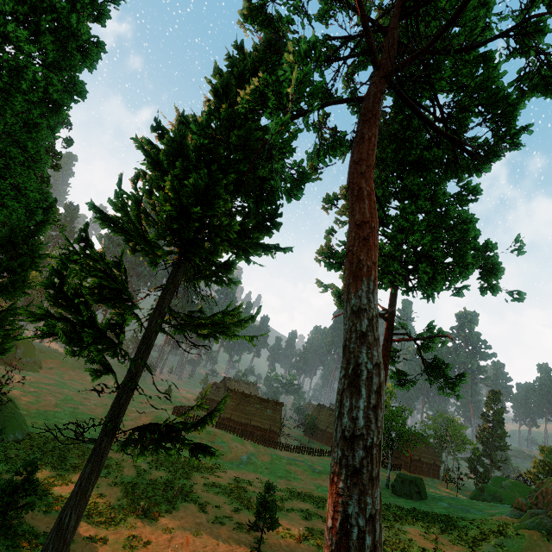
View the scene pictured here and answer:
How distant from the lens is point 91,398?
152 ft

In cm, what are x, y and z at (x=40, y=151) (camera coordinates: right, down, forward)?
(-917, -486, 1077)

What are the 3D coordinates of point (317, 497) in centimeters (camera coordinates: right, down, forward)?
(447, 2363, 2948)

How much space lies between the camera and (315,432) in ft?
218

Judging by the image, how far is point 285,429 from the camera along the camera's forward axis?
71500 millimetres

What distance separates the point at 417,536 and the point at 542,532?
26.4 ft

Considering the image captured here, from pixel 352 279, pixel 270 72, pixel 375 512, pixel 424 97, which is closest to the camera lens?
pixel 375 512

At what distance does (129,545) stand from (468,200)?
27.0 metres

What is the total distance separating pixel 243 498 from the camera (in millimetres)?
24328

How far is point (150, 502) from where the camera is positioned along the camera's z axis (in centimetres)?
2009

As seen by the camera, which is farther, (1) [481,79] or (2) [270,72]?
(2) [270,72]

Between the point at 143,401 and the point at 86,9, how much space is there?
60985mm

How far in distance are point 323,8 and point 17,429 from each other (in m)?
39.8

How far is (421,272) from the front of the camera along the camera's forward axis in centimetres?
1255

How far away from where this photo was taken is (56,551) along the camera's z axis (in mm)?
10055

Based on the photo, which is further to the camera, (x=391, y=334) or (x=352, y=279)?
(x=391, y=334)

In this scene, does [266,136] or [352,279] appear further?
[266,136]

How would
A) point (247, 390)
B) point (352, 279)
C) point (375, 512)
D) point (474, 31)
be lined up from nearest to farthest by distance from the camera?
point (375, 512), point (352, 279), point (474, 31), point (247, 390)

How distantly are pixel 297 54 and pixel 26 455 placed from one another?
3463 cm

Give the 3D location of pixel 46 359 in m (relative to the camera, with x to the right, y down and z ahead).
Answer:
(-49.60, 17.96, 59.56)

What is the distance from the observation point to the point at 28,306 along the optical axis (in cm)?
1580

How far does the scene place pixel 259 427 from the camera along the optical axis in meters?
55.2

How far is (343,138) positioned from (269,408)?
190ft
